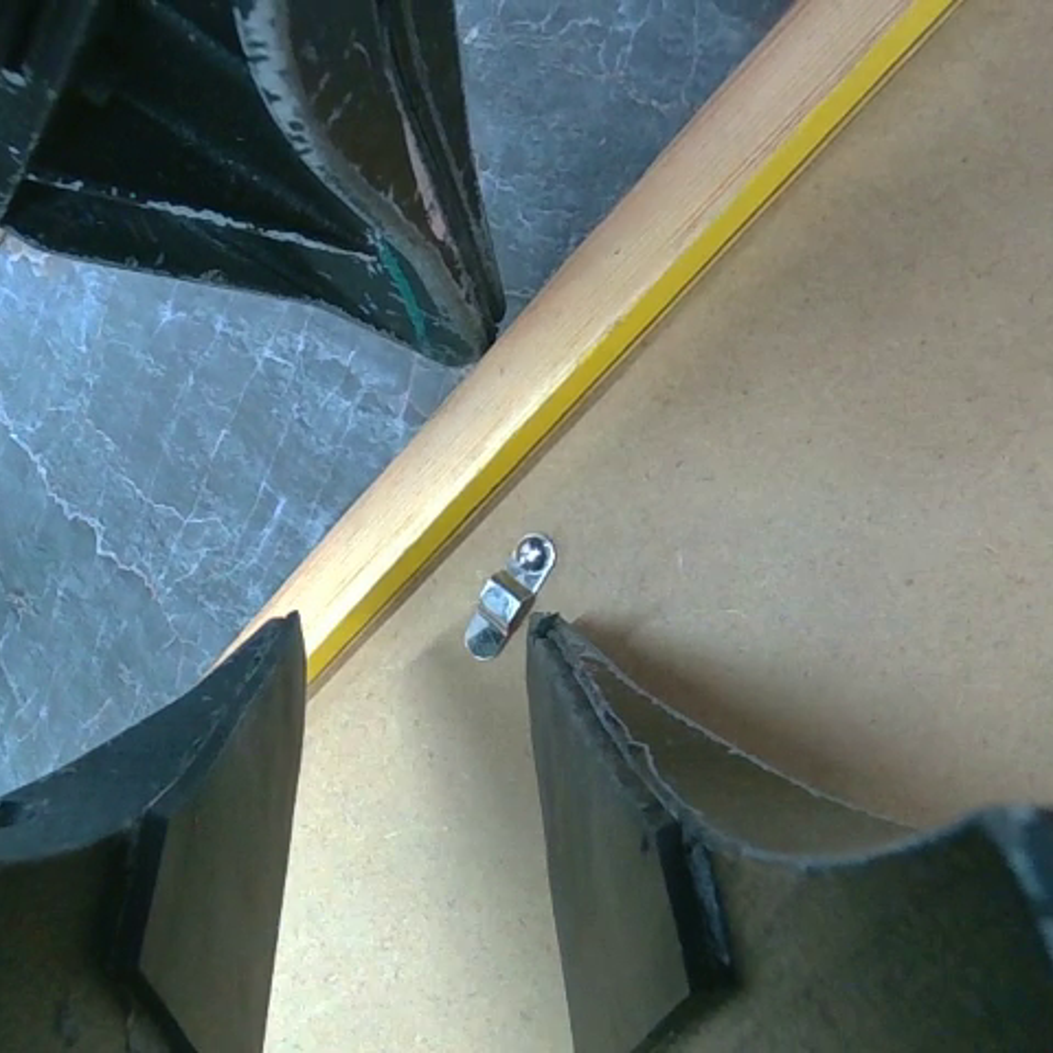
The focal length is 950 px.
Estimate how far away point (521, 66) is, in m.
0.184
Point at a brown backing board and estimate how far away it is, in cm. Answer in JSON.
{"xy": [944, 499], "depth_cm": 12.3}
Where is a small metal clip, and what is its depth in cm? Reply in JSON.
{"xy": [503, 604], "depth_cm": 15.8}
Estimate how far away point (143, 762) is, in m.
0.087
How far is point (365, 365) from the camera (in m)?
0.198
